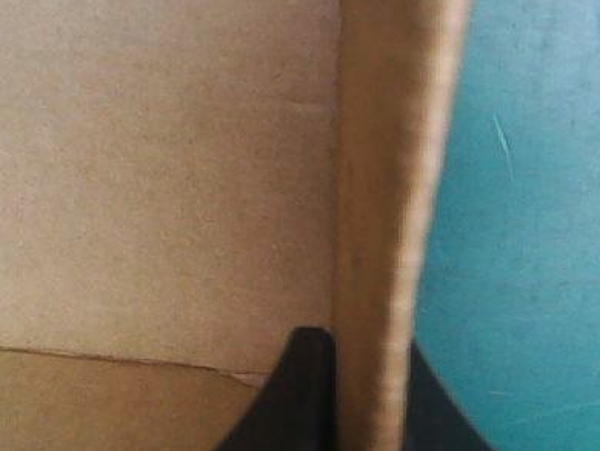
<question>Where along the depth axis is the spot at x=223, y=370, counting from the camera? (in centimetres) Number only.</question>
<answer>19.0</answer>
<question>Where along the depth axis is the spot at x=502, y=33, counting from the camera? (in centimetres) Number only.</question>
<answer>15.9</answer>
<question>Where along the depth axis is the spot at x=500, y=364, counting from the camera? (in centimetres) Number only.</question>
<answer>18.4</answer>
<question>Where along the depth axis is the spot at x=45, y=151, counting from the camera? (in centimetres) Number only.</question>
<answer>17.9</answer>
